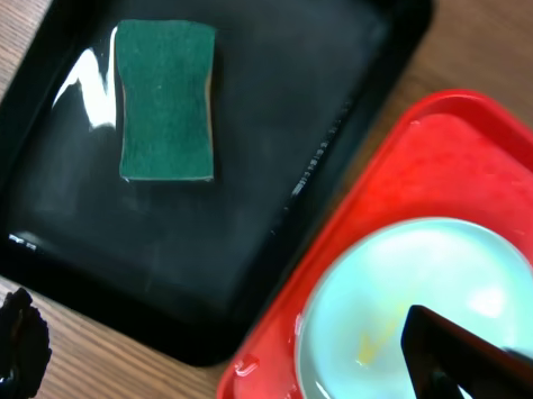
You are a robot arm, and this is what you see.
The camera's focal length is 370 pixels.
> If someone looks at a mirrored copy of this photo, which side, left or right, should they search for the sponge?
right
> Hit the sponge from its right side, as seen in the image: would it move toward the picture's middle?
no
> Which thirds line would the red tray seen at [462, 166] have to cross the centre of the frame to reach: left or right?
left
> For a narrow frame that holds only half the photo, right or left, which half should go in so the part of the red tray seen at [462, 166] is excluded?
left
